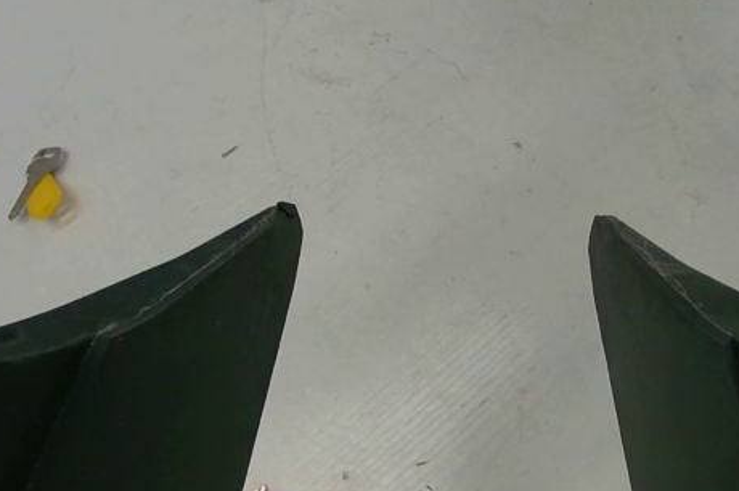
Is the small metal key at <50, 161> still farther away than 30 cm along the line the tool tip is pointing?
no
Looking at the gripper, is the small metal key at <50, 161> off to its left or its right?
left
